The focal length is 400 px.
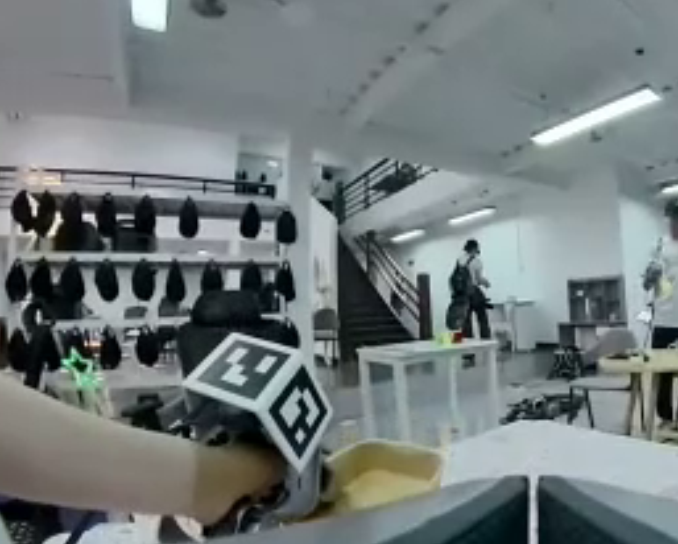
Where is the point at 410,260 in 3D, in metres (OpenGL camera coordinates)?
(1.209, 0.208, -7.067)

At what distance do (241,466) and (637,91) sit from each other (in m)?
3.136

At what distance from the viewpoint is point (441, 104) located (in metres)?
3.689

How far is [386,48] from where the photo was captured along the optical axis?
2.928 meters

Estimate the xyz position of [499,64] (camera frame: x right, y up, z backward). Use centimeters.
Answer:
(117.0, 172.7, -289.4)

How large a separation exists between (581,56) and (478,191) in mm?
2663

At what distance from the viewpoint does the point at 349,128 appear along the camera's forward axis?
408.3cm

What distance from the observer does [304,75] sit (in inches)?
135.09

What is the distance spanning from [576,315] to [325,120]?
383.1 centimetres

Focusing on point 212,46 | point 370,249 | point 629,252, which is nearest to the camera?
point 212,46

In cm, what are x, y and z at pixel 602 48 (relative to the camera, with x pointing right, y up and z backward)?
(184.2, 180.0, -237.5)

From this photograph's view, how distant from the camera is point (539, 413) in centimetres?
297.2

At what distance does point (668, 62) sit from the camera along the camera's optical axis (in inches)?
88.37

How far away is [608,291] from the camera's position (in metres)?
4.135

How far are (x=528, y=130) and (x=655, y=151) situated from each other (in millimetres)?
1803

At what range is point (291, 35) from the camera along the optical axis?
288.7 centimetres

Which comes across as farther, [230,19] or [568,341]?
[568,341]

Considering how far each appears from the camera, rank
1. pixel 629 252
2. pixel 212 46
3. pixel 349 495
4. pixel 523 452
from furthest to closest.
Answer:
pixel 629 252, pixel 212 46, pixel 523 452, pixel 349 495

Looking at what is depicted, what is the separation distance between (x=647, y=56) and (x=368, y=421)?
3.668m

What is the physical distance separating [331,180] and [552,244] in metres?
3.795

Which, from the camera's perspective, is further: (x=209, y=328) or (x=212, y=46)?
(x=212, y=46)

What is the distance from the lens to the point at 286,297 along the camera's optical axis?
328.0cm

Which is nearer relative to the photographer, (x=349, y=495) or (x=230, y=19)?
(x=349, y=495)
